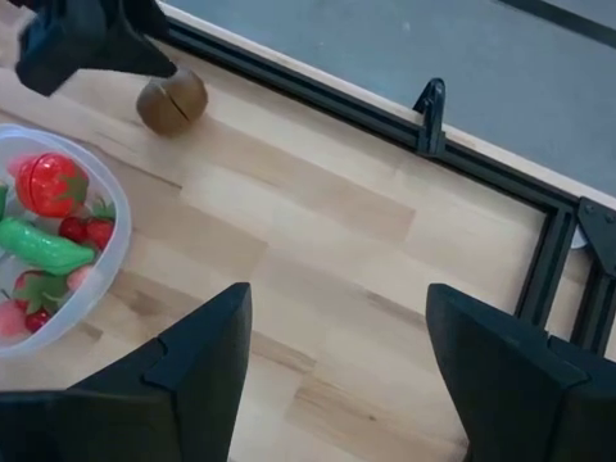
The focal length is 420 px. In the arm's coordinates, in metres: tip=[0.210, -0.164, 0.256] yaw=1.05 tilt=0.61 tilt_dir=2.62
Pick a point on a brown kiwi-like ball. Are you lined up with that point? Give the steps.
Brown kiwi-like ball: pixel (172, 102)
Going straight down, the gripper lands at: (322, 326)
Offset right in the image ~ -0.134 m
Offset up in the image ~ 0.193 m
Image right, in the arm's axes = (cos(yaw), sin(yaw)) = (cos(1.05), sin(1.05)) = (0.498, 0.867)
Image up, in the arm's axes = (-sin(yaw), cos(yaw)) = (-0.867, 0.498)
Move = offset right * image right + offset up * image up = -0.134 * (0.498, 0.867) + 0.193 * (-0.867, 0.498) = (-0.234, -0.020) m
New position = tip + move = (0.210, -0.164) + (-0.234, -0.020) = (-0.024, -0.184) m
Distance to move = sqrt((-0.234)**2 + (-0.020)**2) = 0.235 m
Lined up (within 0.02 m)? 0.235 >= 0.02, so no
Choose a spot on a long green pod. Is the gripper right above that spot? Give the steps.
Long green pod: pixel (46, 250)
Going straight down, the gripper lands at: (322, 326)
Offset right in the image ~ -0.220 m
Offset up in the image ~ 0.055 m
Image right, in the arm's axes = (cos(yaw), sin(yaw)) = (cos(1.05), sin(1.05)) = (0.498, 0.867)
Image up, in the arm's axes = (-sin(yaw), cos(yaw)) = (-0.867, 0.498)
Move = offset right * image right + offset up * image up = -0.220 * (0.498, 0.867) + 0.055 * (-0.867, 0.498) = (-0.157, -0.163) m
New position = tip + move = (0.210, -0.164) + (-0.157, -0.163) = (0.053, -0.327) m
Distance to move = sqrt((-0.157)**2 + (-0.163)**2) = 0.226 m
Lined up (within 0.02 m)? 0.226 >= 0.02, so no
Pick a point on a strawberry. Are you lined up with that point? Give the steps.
Strawberry: pixel (72, 226)
Going straight down, the gripper lands at: (322, 326)
Offset right in the image ~ -0.212 m
Offset up in the image ~ 0.080 m
Image right, in the arm's axes = (cos(yaw), sin(yaw)) = (cos(1.05), sin(1.05)) = (0.498, 0.867)
Image up, in the arm's axes = (-sin(yaw), cos(yaw)) = (-0.867, 0.498)
Move = offset right * image right + offset up * image up = -0.212 * (0.498, 0.867) + 0.080 * (-0.867, 0.498) = (-0.175, -0.144) m
New position = tip + move = (0.210, -0.164) + (-0.175, -0.144) = (0.035, -0.308) m
Distance to move = sqrt((-0.175)**2 + (-0.144)**2) = 0.227 m
Lined up (within 0.02 m)? 0.227 >= 0.02, so no
